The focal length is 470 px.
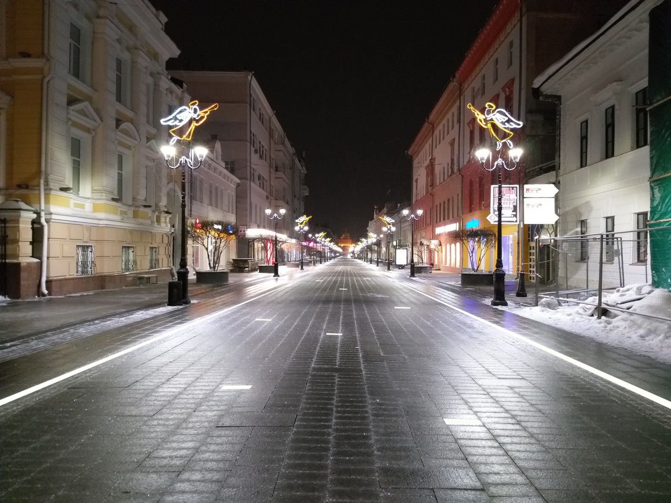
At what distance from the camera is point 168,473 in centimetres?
356

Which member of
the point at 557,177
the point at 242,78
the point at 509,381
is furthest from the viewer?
the point at 242,78

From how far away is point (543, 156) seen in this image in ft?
86.1

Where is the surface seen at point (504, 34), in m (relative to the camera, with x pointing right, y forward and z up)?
(10.88, 30.08, 13.99)

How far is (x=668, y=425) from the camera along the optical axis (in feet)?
14.9

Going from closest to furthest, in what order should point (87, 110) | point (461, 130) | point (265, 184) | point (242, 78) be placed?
point (87, 110)
point (461, 130)
point (242, 78)
point (265, 184)

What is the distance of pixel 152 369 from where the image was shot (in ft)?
22.1

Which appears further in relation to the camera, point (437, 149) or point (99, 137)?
point (437, 149)

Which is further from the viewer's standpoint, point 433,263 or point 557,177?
point 433,263

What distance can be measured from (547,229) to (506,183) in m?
5.92

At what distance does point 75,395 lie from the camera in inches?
217

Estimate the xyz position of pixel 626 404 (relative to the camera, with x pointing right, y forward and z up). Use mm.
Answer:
(3233, 5188, -1699)

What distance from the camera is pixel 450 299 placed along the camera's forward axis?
17.9 metres

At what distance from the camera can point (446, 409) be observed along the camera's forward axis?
197 inches

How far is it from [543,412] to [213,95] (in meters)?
49.9

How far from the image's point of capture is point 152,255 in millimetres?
24859

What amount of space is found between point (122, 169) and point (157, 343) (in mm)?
16110

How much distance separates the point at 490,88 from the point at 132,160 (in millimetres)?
24139

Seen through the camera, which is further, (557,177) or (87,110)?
(557,177)

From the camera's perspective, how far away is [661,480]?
3451 millimetres

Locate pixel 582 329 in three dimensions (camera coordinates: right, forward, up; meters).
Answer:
(5.35, 10.12, -1.70)

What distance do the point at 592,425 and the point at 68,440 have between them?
4.91 m

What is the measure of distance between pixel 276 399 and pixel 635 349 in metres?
6.43
